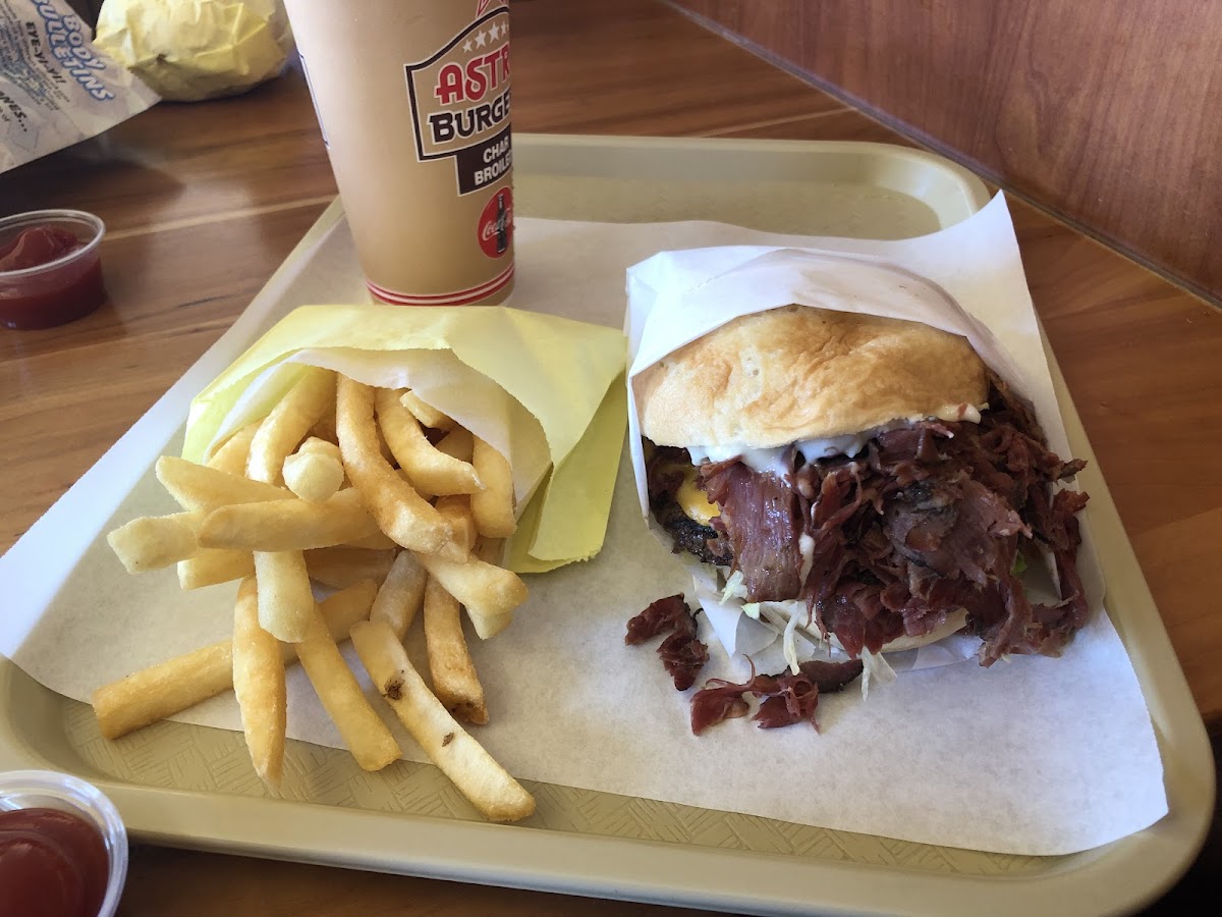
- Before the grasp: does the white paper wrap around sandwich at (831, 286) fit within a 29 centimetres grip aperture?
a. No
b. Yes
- b.
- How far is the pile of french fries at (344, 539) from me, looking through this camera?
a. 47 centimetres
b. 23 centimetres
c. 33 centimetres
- c.
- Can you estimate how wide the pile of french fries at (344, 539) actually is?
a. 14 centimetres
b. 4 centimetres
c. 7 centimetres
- a.
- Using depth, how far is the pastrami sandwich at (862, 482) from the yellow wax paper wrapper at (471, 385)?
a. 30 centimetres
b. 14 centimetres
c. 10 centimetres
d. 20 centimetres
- b.
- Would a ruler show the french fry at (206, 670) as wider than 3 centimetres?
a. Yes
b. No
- b.
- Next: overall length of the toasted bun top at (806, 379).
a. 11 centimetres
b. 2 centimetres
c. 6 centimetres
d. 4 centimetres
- a.
